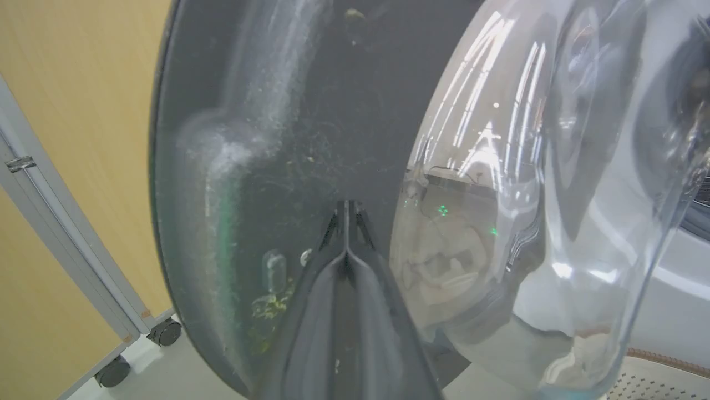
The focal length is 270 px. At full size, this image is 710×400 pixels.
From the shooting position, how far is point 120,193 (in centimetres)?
47.8

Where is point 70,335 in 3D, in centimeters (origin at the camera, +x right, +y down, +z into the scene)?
(-52.2, 26.5, 47.4)

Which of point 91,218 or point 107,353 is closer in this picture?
point 91,218

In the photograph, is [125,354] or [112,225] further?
[125,354]

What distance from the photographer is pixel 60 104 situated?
1.260 ft

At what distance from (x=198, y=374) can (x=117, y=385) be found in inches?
7.04

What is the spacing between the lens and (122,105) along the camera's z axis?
44.3cm

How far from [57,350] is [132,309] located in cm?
13.0

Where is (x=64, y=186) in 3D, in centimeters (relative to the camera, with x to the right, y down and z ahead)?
(-46.0, -1.1, 41.5)

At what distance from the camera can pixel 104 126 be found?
0.430 metres

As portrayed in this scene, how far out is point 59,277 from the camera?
1.455 ft

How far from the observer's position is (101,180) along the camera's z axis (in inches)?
17.70

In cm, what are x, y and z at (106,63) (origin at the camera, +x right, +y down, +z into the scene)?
(-38.4, -20.3, 40.8)

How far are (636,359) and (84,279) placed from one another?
3.040 feet

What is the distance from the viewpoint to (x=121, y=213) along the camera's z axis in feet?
1.604

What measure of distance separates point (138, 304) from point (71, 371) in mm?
158

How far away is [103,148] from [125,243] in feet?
0.612

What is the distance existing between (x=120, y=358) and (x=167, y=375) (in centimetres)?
11.3

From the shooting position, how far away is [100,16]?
0.389m

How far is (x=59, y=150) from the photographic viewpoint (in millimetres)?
399
